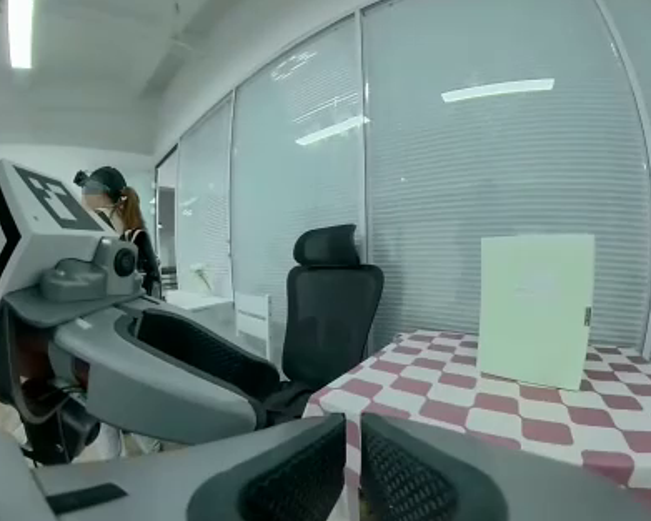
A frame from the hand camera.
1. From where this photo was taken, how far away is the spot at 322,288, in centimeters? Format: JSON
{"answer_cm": 111}
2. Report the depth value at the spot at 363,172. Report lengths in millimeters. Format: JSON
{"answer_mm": 1100}
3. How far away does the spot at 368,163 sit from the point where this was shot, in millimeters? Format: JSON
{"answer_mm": 1104}
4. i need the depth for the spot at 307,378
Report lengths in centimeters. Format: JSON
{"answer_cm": 105}
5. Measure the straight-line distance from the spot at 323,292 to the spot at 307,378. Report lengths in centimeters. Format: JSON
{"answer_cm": 40}
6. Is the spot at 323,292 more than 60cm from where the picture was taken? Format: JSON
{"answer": true}
